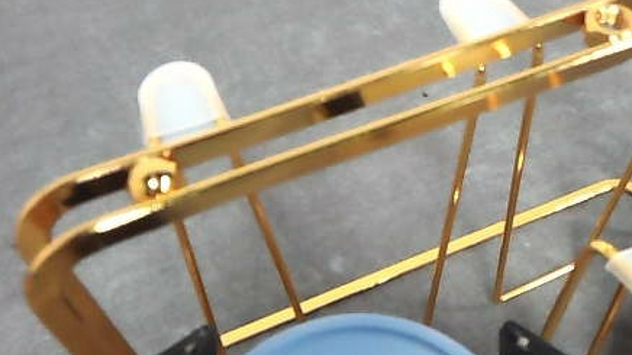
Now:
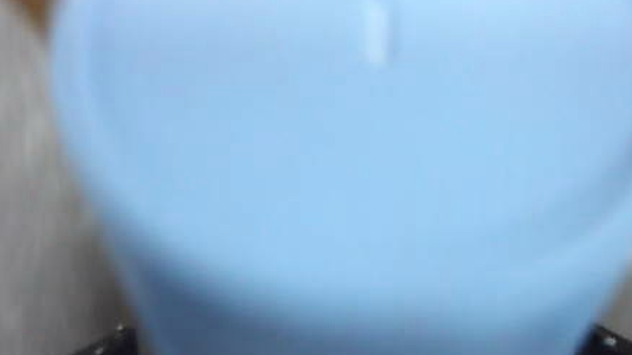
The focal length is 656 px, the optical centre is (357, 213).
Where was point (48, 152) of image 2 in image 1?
out of view
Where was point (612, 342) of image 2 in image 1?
on the gripper
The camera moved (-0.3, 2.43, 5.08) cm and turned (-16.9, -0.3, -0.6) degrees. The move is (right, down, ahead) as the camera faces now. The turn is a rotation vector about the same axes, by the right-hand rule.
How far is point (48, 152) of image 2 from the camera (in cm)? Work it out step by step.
Same point in image 1: out of view, so can't triangulate
Estimated depth ~ 23.0 cm
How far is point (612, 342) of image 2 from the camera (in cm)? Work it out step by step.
Same point in image 1: it moves with the camera, so can't triangulate
Estimated depth ~ 11.9 cm
